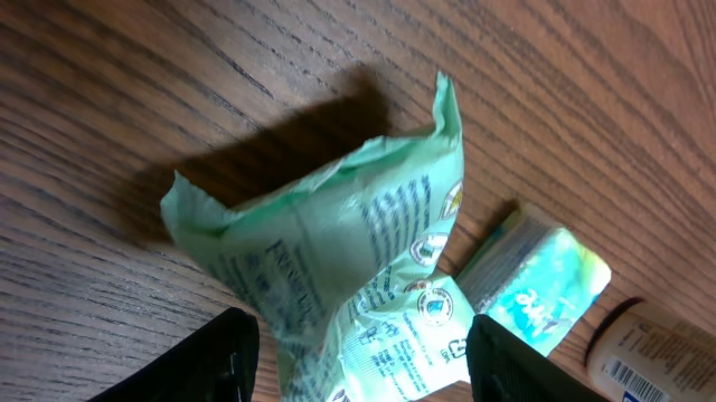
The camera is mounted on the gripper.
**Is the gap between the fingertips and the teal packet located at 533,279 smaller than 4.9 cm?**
No.

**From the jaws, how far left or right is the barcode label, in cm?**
Right by 16.5 cm.

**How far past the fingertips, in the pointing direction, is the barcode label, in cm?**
7.1 cm.

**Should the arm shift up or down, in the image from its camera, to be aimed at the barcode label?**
Down.

